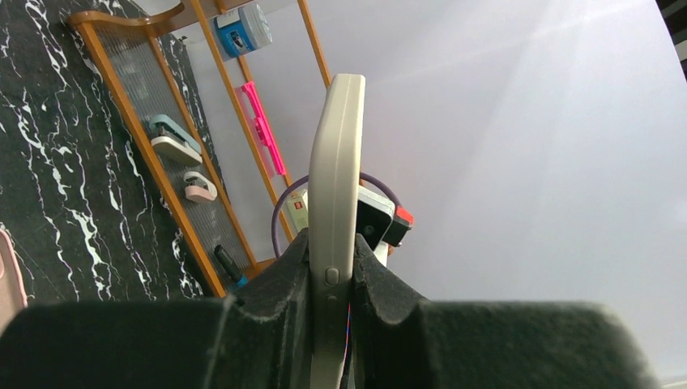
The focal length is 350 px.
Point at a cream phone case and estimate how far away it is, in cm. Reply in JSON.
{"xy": [336, 178], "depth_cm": 9.9}
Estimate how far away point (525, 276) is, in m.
0.740
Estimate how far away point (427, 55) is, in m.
0.757
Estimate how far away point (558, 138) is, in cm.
71.9
